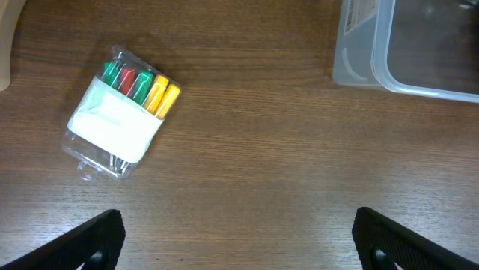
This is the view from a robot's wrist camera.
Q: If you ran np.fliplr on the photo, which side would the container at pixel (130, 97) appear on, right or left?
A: Right.
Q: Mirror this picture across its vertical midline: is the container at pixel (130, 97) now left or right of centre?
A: Right.
